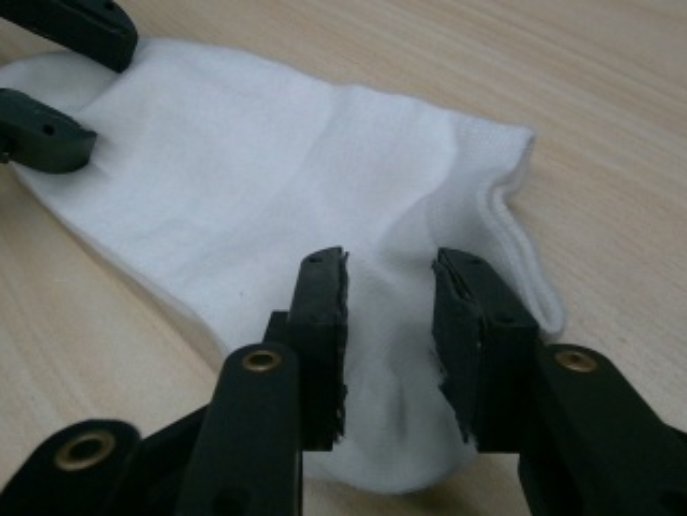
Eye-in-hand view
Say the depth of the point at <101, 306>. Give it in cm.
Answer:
about 13.2 cm
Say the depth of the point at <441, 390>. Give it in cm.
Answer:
about 8.7 cm
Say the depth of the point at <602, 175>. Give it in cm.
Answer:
about 12.7 cm
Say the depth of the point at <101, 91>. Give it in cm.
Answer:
about 16.1 cm
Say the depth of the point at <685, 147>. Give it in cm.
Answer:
about 12.7 cm
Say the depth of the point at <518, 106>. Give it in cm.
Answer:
about 14.1 cm
